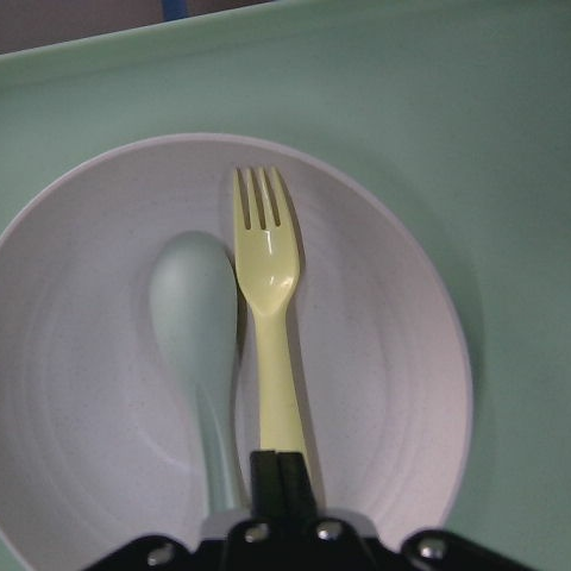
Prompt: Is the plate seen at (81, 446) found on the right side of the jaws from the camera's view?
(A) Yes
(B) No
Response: B

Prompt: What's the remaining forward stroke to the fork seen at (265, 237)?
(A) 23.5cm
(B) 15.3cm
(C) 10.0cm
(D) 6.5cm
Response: D

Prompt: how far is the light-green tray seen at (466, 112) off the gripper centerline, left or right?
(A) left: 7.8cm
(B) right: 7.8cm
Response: B

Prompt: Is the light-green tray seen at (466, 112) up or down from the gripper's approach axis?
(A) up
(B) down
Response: A

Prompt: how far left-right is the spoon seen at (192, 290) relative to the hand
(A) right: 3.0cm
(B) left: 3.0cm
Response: B

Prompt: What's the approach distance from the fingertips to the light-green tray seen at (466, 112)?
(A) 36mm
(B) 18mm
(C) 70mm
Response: C

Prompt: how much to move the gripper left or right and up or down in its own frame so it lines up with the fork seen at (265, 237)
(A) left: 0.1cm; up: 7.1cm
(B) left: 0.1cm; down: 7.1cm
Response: A

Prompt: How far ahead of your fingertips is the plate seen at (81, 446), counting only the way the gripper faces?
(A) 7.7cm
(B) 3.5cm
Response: A

